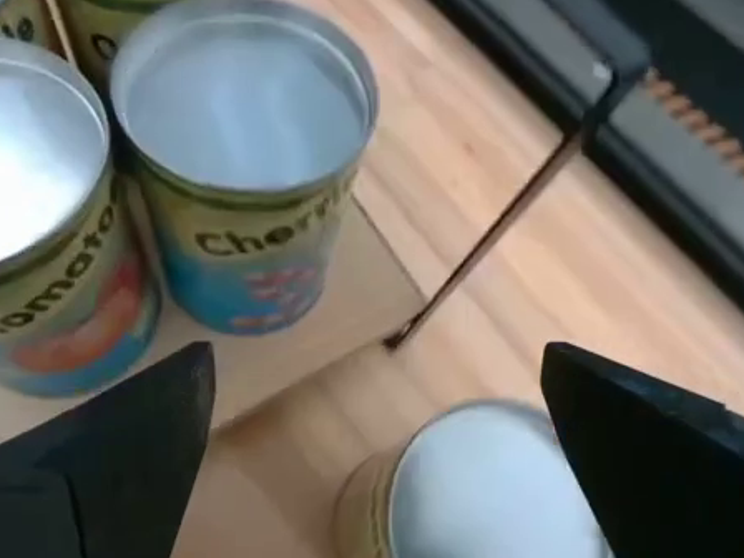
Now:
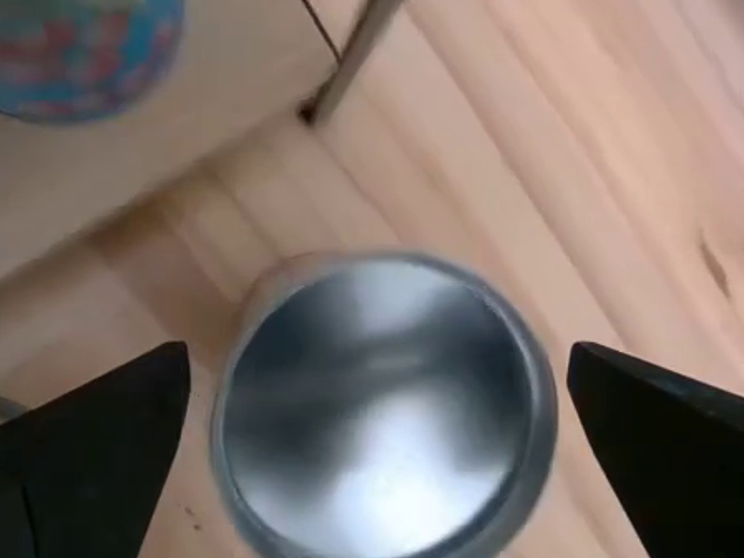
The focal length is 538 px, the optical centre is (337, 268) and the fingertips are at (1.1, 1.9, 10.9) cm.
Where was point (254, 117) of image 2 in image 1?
[367, 337]
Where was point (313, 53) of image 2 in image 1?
[401, 298]
